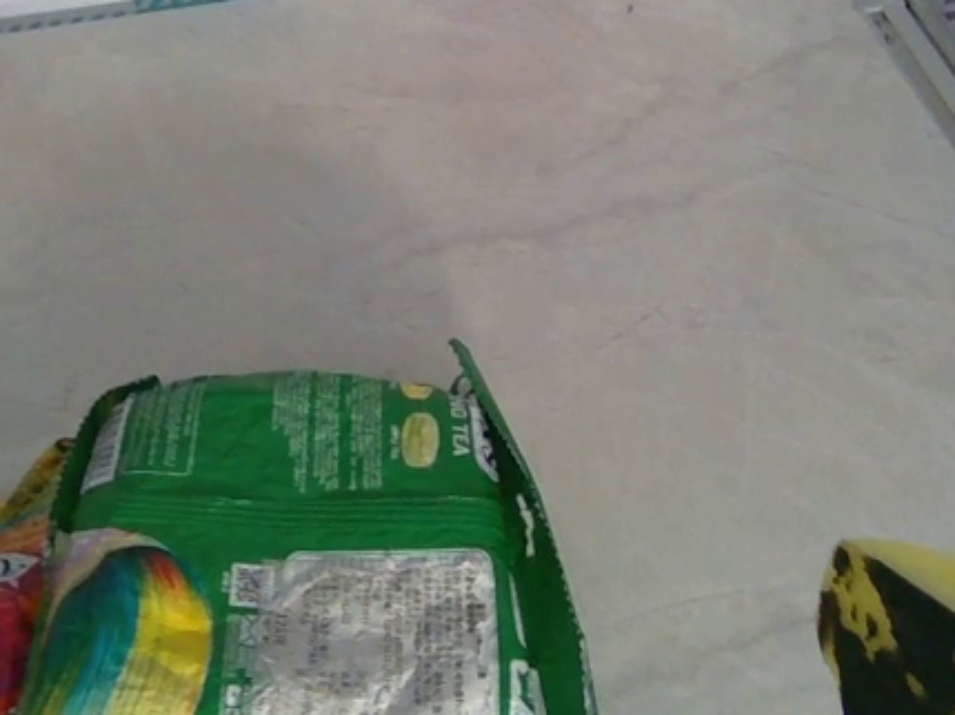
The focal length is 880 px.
gripper-frame offset to the green packet?
=> 1.9 cm to the left, 11.6 cm down, 10.8 cm forward
